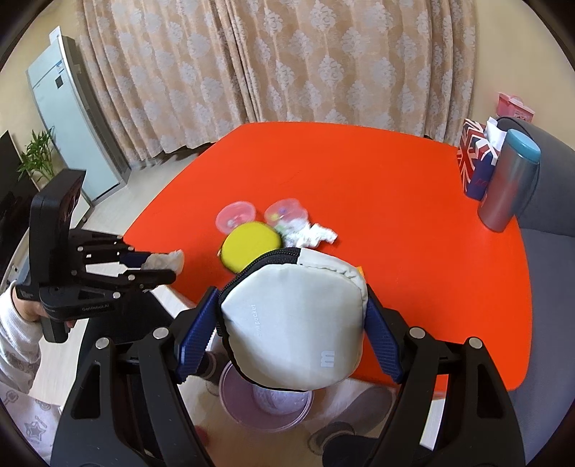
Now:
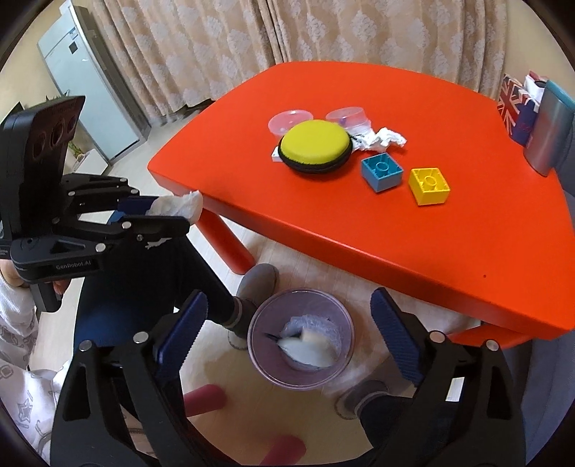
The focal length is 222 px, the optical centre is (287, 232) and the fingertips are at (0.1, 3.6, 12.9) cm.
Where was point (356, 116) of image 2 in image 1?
[293, 212]
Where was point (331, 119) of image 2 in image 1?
[270, 214]
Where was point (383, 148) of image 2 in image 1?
[313, 246]
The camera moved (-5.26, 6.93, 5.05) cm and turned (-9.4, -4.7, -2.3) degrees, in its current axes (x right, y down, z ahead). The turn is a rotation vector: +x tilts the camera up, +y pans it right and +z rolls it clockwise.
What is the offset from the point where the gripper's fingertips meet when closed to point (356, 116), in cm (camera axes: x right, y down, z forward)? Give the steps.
In image 1: (293, 212)
Lens distortion: too large to triangulate
Estimated depth ≈ 23.3 cm
Right of the camera ≈ 8.3 cm
Down from the camera ≈ -14.1 cm
From the fingertips = (right, down, depth) - fingertips = (8.3, -14.1, 23.3) - (0.1, 3.6, 12.9) = (8.2, -17.7, 10.4) cm
Between the fingers? no
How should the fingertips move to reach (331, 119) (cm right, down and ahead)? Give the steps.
In image 1: (270, 214)
Lens distortion: too large to triangulate
Estimated depth ≈ 24.3 cm
Right of the camera ≈ 5.3 cm
Down from the camera ≈ -14.0 cm
From the fingertips = (right, down, depth) - fingertips = (5.3, -14.0, 24.3) - (0.1, 3.6, 12.9) = (5.2, -17.6, 11.4) cm
Between the fingers? no
